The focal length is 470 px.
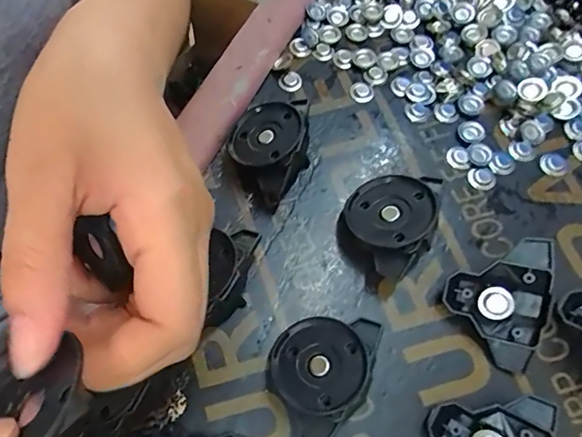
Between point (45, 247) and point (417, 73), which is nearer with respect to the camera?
point (45, 247)

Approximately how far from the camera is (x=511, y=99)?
292 mm

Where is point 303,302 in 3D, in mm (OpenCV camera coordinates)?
(5, 43, 241)

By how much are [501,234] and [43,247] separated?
22.4cm

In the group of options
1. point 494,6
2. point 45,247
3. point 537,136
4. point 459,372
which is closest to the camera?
point 45,247

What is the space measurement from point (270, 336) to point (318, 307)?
29 mm

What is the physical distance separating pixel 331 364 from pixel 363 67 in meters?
0.180

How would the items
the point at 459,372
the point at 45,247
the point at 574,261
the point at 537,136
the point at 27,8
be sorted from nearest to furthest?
1. the point at 45,247
2. the point at 27,8
3. the point at 459,372
4. the point at 574,261
5. the point at 537,136

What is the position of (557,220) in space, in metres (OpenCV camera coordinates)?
(0.139, 0.001, 0.271)

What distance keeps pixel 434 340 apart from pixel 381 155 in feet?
0.344

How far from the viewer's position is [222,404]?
21.9cm

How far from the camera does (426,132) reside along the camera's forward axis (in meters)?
0.286

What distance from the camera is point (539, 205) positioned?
27.2cm

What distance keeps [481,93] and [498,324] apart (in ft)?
0.442

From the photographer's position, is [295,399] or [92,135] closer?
[92,135]

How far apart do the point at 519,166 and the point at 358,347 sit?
0.145 meters

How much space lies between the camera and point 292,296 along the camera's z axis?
0.242 m

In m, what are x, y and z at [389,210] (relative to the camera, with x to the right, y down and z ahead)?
(0.048, -0.004, 0.245)

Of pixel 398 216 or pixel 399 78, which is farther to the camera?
pixel 399 78

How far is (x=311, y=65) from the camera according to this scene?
0.303m

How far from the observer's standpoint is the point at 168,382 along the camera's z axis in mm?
220

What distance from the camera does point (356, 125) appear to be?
0.937 feet

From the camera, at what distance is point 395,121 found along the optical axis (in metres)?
0.289
